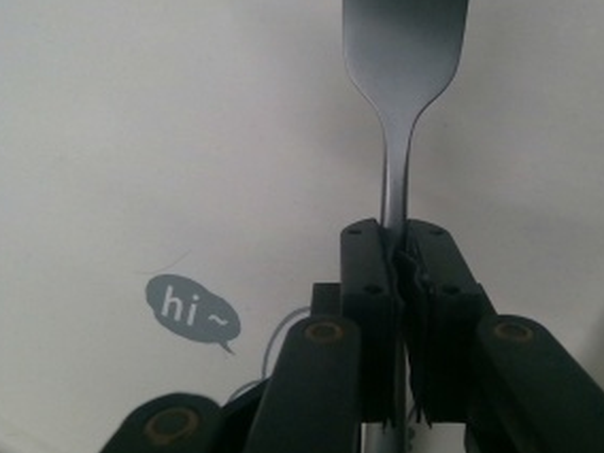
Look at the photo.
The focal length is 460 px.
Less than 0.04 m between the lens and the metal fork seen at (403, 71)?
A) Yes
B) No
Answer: B
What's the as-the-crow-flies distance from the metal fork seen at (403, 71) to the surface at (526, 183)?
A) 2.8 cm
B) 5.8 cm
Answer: B
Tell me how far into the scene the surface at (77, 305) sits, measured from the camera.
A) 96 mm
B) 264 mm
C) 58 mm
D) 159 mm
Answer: D
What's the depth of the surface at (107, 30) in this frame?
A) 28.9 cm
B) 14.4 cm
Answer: B
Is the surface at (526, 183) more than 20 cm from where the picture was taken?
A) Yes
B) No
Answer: B
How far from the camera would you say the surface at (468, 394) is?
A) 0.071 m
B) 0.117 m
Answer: A
